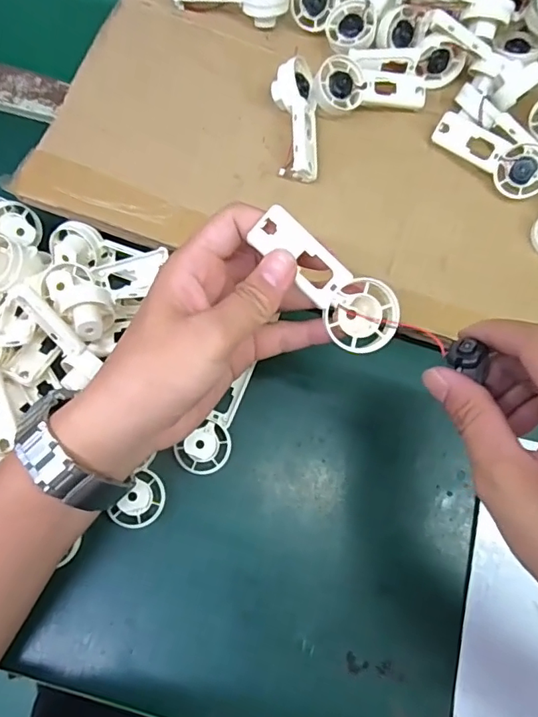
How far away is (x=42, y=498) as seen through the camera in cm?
27.0

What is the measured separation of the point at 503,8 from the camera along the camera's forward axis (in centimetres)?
41.5

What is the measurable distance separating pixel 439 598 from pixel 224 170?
1.123 feet

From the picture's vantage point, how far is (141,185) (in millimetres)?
380

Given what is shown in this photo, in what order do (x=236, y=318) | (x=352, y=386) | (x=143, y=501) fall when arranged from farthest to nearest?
(x=352, y=386), (x=143, y=501), (x=236, y=318)

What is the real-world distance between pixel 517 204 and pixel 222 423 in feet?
0.941

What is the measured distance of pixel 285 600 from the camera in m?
0.349

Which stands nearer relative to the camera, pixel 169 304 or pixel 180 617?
pixel 169 304

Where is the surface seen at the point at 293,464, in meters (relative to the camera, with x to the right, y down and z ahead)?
(0.018, 0.077, 0.375)

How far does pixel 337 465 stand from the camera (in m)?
0.376

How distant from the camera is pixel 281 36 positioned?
1.453 ft

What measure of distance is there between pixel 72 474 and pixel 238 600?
6.40 inches

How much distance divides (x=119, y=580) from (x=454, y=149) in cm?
40.7

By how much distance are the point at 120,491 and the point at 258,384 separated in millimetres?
132

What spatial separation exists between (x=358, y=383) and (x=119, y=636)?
0.240 metres

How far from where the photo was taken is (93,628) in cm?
33.4

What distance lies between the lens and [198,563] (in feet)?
1.146

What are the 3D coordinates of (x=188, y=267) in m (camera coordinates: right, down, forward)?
(-0.041, -0.047, 0.265)

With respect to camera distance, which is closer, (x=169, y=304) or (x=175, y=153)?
(x=169, y=304)

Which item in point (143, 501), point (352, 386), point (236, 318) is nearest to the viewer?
point (236, 318)

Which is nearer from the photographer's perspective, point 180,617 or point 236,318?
point 236,318

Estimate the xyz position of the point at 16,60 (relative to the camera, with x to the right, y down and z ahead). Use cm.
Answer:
(-28.6, -33.9, 58.8)

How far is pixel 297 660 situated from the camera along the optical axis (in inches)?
13.30
